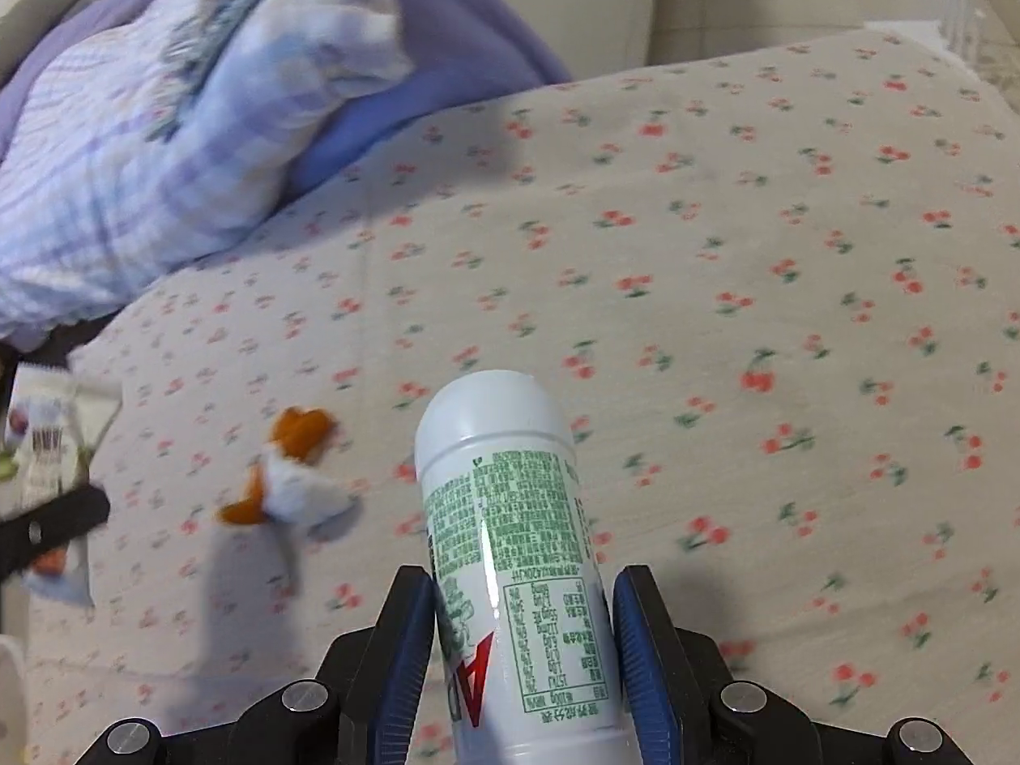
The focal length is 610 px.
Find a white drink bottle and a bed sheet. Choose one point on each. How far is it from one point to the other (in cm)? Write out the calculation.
White drink bottle: at (524, 604), depth: about 8.9 cm
Bed sheet: at (849, 361), depth: about 21.5 cm
Offset across the image: about 13.7 cm
Depth offset = 21.5 - 8.9 = 12.6 cm
Straight-line distance = sqrt(offset across the image^2 + depth offset^2) = sqrt(13.7^2 + 12.6^2) = 18.6 cm
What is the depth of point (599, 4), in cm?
75.3
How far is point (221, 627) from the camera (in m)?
0.26
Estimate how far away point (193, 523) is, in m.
0.30
